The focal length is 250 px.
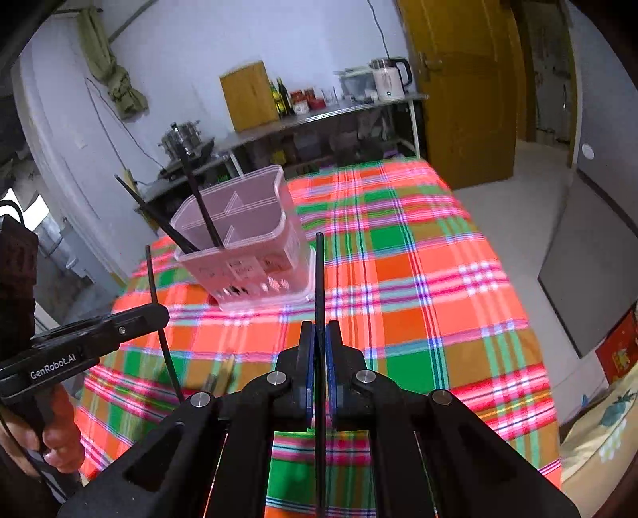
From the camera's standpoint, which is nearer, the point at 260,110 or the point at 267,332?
the point at 267,332

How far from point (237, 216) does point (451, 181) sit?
1.646m

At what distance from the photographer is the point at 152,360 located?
0.988ft

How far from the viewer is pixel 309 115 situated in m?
1.158

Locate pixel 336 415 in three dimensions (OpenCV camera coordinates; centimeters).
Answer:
(0.6, 4.6, 6.7)

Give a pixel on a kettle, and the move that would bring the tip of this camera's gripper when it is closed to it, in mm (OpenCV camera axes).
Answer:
(389, 80), offset (362, -978, 799)

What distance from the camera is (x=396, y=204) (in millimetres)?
368

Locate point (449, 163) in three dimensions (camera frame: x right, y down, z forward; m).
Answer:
(0.878, -0.689, 1.352)

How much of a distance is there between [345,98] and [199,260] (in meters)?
1.544

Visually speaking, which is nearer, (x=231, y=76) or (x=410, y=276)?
(x=410, y=276)

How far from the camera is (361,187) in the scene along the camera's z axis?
0.452 m

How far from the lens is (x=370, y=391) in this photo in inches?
2.86

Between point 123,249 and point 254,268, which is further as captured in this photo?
point 123,249

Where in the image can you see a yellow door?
(467,80)

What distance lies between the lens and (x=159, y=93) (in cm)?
113.2

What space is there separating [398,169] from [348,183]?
0.117 m

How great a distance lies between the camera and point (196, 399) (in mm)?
64

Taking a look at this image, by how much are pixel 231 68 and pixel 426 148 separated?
137.8 centimetres

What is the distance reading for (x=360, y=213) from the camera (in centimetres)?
37.9
